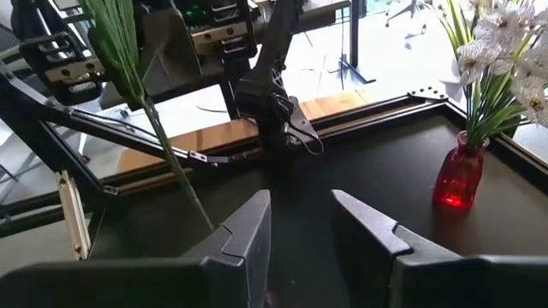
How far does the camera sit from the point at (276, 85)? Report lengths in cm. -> 46.4
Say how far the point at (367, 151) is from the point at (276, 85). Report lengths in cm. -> 22.1
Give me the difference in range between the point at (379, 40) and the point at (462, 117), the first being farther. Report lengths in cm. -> 245.8
